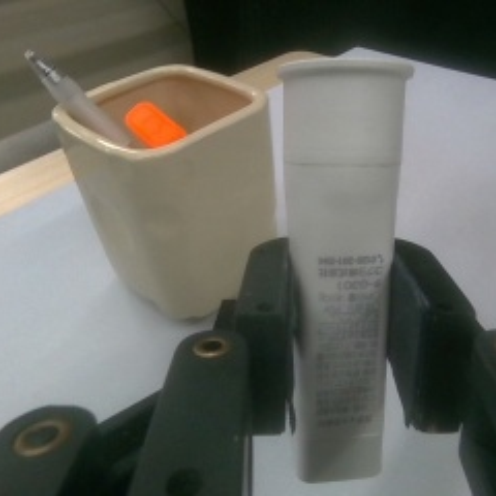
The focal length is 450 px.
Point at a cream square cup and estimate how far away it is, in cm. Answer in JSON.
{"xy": [178, 197], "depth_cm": 18.8}
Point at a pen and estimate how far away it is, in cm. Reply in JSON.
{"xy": [63, 87], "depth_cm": 19.6}
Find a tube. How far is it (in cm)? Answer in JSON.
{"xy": [344, 94], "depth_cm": 7.6}
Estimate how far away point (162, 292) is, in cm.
22.6
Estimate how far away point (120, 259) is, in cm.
23.6
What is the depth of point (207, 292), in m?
0.232
